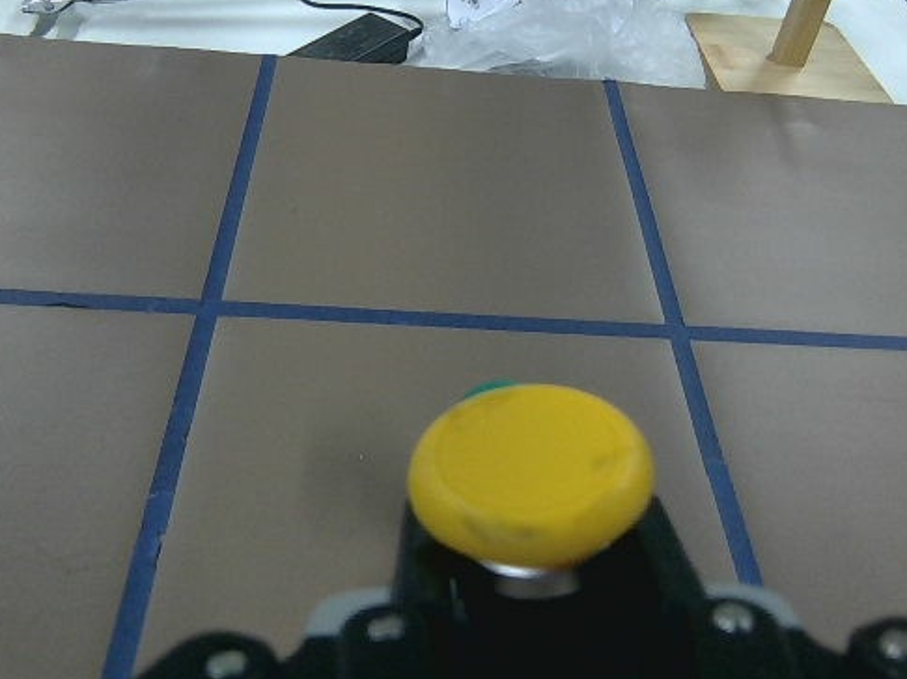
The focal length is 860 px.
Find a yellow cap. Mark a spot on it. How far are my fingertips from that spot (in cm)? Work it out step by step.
Where the fingertips would meet: at (533, 559), depth ≈ 16.0 cm
Yellow cap: at (532, 474), depth ≈ 14.2 cm
Forward = object depth - fingertip depth = 14.2 - 16.0 = -1.8 cm
Right of the fingertips ≈ -0.1 cm
Down from the fingertips ≈ -2.1 cm
Total distance = √(forward² + right² + down²) = √((-1.8)² + (-0.1)² + (-2.1)²) = 2.8 cm
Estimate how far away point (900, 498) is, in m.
0.38
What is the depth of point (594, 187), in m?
0.53
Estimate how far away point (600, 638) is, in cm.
13.1
